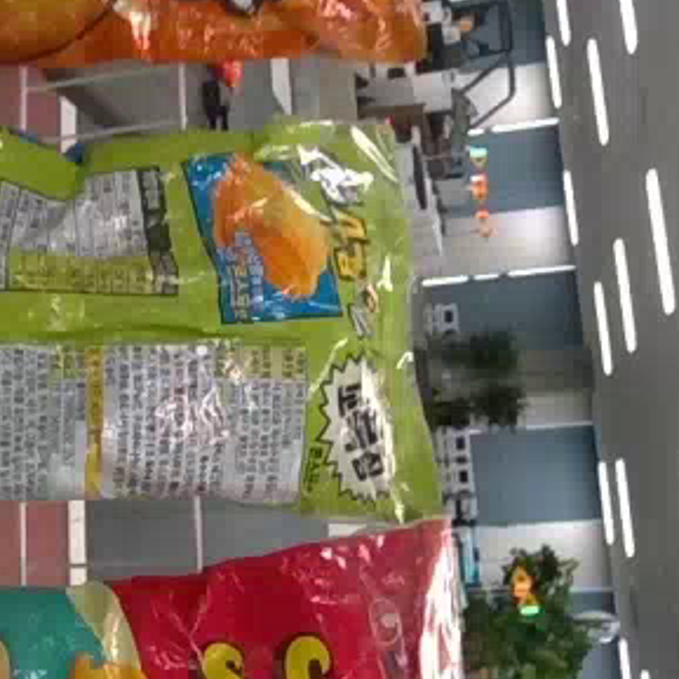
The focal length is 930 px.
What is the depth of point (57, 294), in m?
0.320
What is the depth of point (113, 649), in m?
0.294
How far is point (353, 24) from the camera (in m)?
0.332
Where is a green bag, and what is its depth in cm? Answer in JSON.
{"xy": [102, 320], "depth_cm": 31.9}
